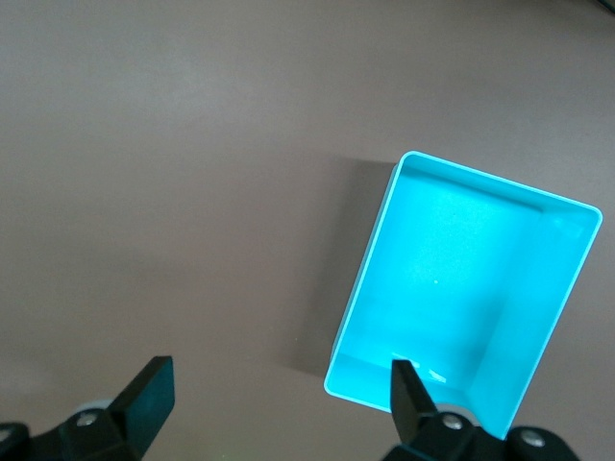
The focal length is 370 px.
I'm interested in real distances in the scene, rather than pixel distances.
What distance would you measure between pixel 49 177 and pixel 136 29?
0.841 ft

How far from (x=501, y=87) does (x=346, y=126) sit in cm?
21.3

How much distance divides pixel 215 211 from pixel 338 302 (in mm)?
227

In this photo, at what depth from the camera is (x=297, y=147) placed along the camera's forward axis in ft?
1.731

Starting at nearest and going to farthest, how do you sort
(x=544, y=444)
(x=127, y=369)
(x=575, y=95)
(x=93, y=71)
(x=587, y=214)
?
(x=544, y=444) < (x=587, y=214) < (x=575, y=95) < (x=93, y=71) < (x=127, y=369)

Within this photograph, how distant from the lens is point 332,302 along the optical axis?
557 millimetres

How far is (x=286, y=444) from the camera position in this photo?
0.598 meters

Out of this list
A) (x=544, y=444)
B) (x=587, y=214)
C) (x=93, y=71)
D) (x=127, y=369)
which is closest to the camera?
(x=544, y=444)

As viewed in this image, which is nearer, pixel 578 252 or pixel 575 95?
pixel 578 252

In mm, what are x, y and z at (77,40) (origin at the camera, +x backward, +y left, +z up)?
(-526, 332, 274)

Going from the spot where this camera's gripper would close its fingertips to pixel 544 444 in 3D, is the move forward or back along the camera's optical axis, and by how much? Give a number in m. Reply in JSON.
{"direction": "back", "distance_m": 0.071}

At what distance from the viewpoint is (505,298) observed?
1.763 feet

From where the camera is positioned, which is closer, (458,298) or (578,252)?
(578,252)

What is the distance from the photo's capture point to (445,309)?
0.546 meters

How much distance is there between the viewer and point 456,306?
0.544 meters

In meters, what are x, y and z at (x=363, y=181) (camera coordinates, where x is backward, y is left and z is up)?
(-0.528, -0.076, 0.072)

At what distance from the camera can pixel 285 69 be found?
1.683 ft

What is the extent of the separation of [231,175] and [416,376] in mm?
455

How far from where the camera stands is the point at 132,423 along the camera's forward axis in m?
0.116

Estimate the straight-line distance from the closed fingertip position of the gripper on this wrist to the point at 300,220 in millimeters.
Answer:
386

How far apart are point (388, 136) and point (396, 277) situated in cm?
20.1

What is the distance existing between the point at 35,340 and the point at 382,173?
61.5cm

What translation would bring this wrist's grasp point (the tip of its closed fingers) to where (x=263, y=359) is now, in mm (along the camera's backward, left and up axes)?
(-415, 61, -139)

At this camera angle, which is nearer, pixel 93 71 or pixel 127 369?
pixel 93 71

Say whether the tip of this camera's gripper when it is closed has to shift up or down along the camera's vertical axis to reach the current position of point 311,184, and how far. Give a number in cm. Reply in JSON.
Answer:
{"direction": "up", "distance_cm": 12.7}

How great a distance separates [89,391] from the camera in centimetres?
60.9

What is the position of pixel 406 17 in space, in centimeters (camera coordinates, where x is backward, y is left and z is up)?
(-49.3, -13.0, 28.7)
